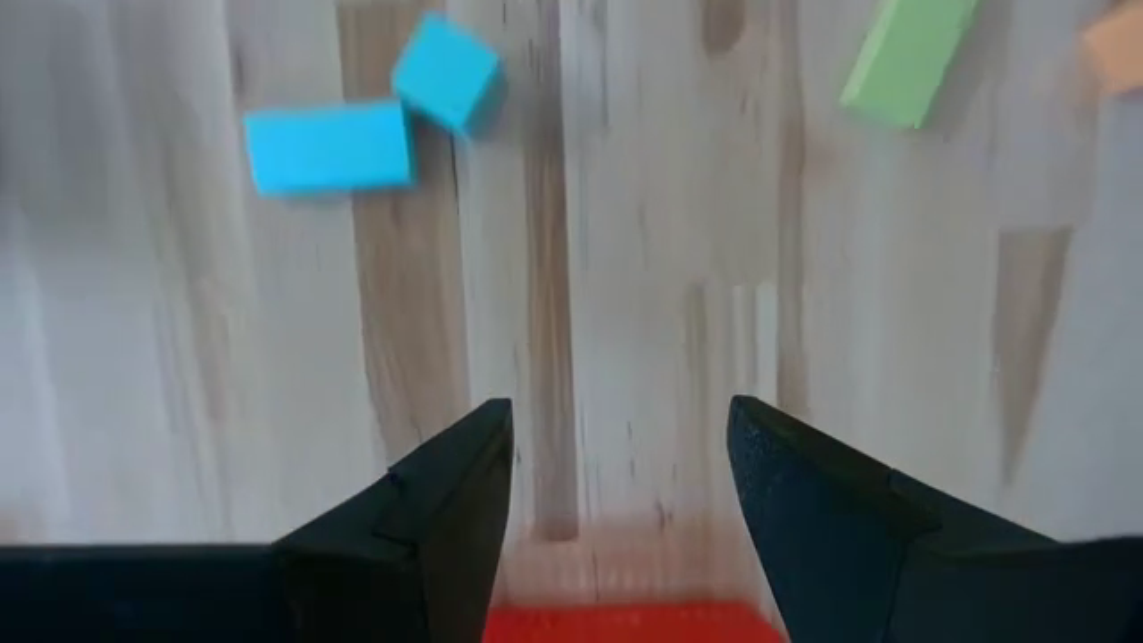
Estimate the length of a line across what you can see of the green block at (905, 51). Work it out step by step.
True span ~ 3.5 cm
Opposite edges: (866, 36), (952, 71)
Span in pixels = sqrt((952 - 866)**2 + (71 - 36)**2) = 93 px
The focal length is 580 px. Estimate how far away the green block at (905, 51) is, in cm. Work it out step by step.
Distance = focal length * true span / span in pixels = 580 * 3.5 / 93 = 21.8 cm
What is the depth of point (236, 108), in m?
0.230
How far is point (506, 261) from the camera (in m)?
0.241
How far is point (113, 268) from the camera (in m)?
0.238
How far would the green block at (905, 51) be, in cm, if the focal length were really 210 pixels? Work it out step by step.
Distance = focal length * true span / span in pixels = 210 * 3.5 / 93 = 7.9 cm
